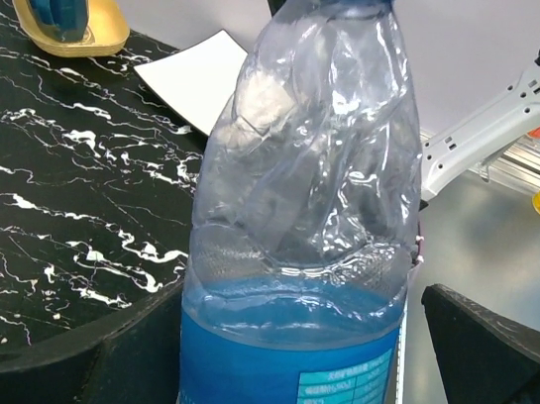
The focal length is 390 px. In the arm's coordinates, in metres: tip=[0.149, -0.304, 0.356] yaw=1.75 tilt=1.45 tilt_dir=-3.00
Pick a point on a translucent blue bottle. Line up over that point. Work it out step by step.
Translucent blue bottle: pixel (302, 248)
Spot straight below the gripper: (313, 291)
Offset right in the picture ≈ -0.021 m
Offset up in the picture ≈ -0.015 m (measured in the arm's xy plane; from this camera angle, the point appears above the landing spot)
Picture right, in the arm's axes = (cos(yaw), sin(yaw)) = (cos(1.75), sin(1.75)) = (-0.178, 0.984)
Picture up, in the arm's axes = (-sin(yaw), cos(yaw)) = (-0.984, -0.178)
Move = offset right × picture right + offset up × picture up = -0.021 × (-0.178, 0.984) + (-0.015) × (-0.984, -0.178) = (0.018, -0.018) m
Goal = tip + move = (0.149, -0.304) + (0.018, -0.018) = (0.167, -0.322) m
Distance to move = √(0.018² + (-0.018)²) = 0.025 m
Lined up already (within 0.02 m)? 0.025 ≥ 0.02, so no
